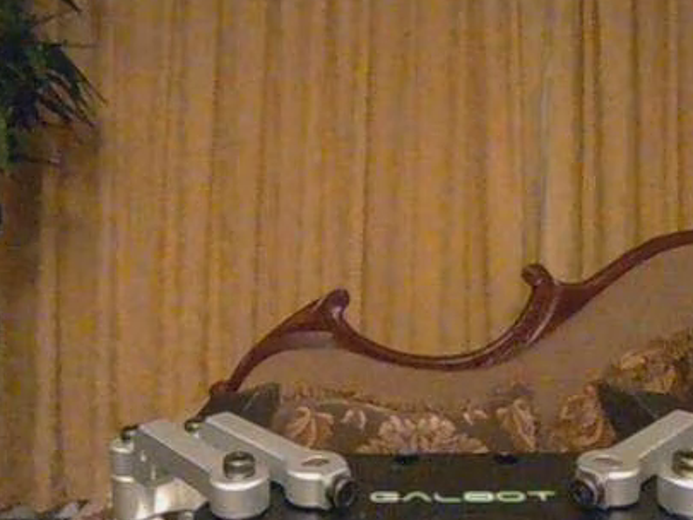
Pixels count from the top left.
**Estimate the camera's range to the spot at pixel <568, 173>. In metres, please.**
2.36

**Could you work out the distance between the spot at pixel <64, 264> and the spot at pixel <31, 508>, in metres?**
0.87

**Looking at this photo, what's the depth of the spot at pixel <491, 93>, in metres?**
2.36

